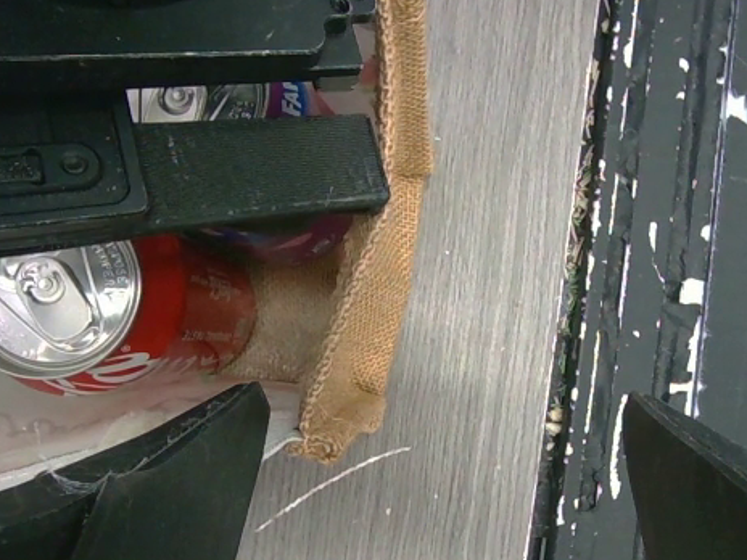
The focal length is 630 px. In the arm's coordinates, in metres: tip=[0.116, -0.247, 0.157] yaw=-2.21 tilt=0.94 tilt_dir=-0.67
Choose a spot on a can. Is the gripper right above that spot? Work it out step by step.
Can: at (89, 319)
Going straight down, the gripper lands at: (429, 382)
Offset right in the image: about -0.099 m
Offset up in the image: about 0.020 m
Image right, in the arm's axes = (cos(yaw), sin(yaw)) = (cos(-2.21), sin(-2.21)) = (-0.597, -0.803)
Image up, in the arm's axes = (-sin(yaw), cos(yaw)) = (0.803, -0.597)
Move = offset right * image right + offset up * image up = -0.099 * (-0.597, -0.803) + 0.020 * (0.803, -0.597) = (0.075, 0.068) m
New position = tip + move = (0.116, -0.247) + (0.075, 0.068) = (0.191, -0.179) m
Distance to move = sqrt(0.075^2 + 0.068^2) = 0.101 m
Lined up (within 0.02 m)? 0.101 >= 0.02, so no
